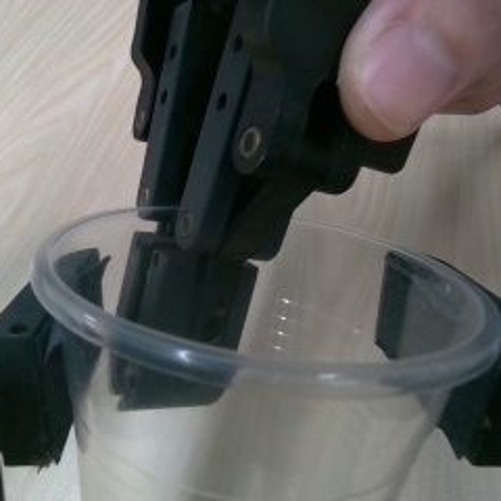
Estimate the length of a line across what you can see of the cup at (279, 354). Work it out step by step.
Actual size ≈ 6.4 cm
Endpoints: (65, 354), (495, 354)
Apparent size = 495 - 65 = 430 px
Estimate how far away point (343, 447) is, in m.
0.061
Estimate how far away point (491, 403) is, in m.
0.072
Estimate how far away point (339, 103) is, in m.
0.072
